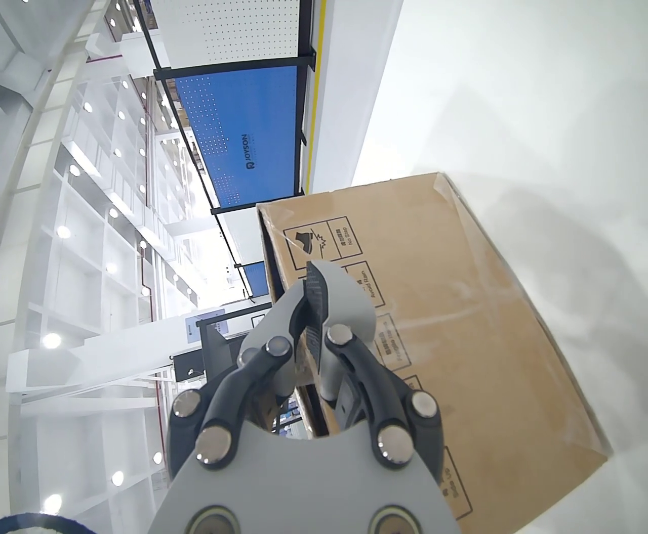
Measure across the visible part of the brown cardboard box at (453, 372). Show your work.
Physical size ~ 20.7 cm
Edges: (331, 192), (546, 509)
Size in the image = sqrt((546 - 331)**2 + (509 - 192)**2) = 383 px
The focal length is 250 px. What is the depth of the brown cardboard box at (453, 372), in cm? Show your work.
Depth = focal length * physical size / size in the image = 250 * 20.7 / 383 = 13.5 cm
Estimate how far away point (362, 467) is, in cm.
5.5
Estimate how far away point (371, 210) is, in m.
0.168
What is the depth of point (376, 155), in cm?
30.8
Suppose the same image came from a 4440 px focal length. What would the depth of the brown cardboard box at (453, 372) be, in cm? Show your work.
Depth = focal length * physical size / size in the image = 4440 * 20.7 / 383 = 240.0 cm
